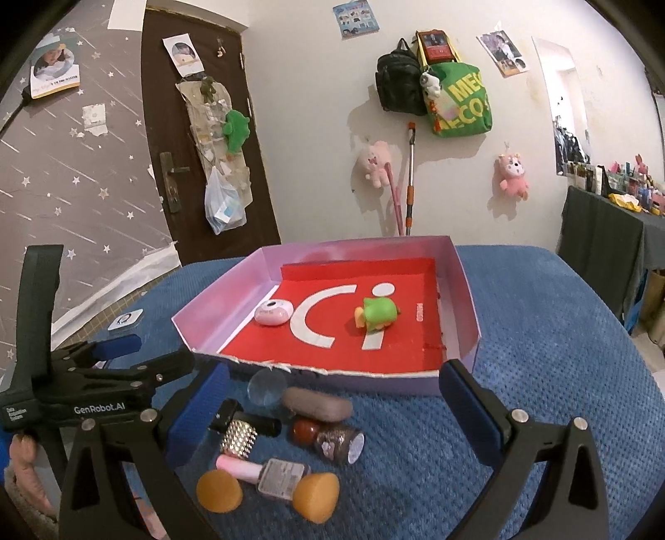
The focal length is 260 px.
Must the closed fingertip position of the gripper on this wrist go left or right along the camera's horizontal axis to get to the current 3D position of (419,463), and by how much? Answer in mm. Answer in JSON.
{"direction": "right", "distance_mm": 61}

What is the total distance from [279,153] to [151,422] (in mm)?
1581

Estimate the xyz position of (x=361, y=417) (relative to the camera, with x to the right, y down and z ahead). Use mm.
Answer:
(23, 107, 191)

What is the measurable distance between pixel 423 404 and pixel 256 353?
194 millimetres

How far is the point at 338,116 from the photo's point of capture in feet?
3.792

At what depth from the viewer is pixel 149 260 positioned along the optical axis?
2.283ft

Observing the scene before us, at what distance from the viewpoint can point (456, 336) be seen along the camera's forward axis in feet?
0.821

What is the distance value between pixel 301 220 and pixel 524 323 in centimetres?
146.1

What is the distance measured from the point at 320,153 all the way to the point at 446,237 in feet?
3.987

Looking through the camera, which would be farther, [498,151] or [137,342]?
[498,151]

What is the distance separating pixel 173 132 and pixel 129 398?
1116 millimetres

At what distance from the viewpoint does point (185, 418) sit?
0.066m

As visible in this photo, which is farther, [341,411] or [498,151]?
[498,151]

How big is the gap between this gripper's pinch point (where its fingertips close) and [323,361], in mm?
136

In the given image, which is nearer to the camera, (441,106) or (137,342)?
(137,342)

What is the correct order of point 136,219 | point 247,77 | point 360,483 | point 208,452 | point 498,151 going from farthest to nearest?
point 247,77 > point 498,151 > point 136,219 > point 208,452 > point 360,483

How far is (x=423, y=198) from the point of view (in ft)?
4.136

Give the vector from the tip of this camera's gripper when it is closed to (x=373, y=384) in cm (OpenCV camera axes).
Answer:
(3.1, 4.1, 6.5)

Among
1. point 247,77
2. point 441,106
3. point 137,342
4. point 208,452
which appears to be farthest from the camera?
point 247,77

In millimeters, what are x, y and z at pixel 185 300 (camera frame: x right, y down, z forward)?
(-307, 24, 466)

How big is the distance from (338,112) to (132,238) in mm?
1164

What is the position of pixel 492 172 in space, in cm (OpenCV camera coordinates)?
(84.1, -61.6, 105.3)

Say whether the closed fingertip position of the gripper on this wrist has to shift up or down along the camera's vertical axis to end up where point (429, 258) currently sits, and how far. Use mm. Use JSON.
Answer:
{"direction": "up", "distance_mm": 81}

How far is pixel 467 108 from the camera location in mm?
820

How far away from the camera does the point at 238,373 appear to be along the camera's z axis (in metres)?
0.259

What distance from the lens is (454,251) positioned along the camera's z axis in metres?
0.291

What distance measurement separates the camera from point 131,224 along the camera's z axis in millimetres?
616
